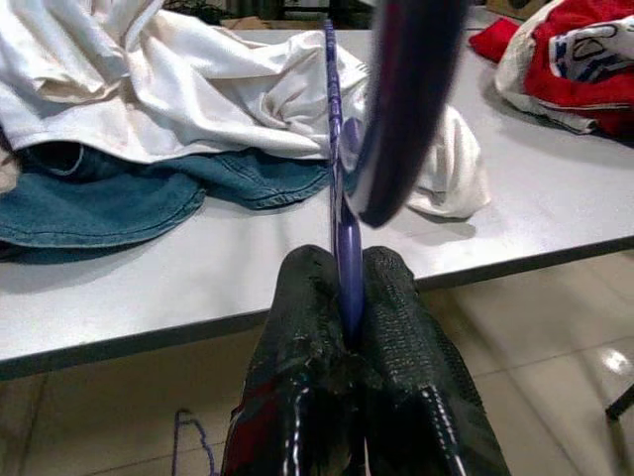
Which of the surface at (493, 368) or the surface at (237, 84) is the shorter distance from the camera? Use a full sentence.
Weighing the surface at (493, 368) against the surface at (237, 84) for camera distance, the nearer is the surface at (237, 84).
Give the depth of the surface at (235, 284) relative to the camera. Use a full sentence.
The surface at (235, 284) appears at a camera distance of 0.247 m.
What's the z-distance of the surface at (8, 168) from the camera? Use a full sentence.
By my estimate, the surface at (8, 168) is 0.302 m from the camera.
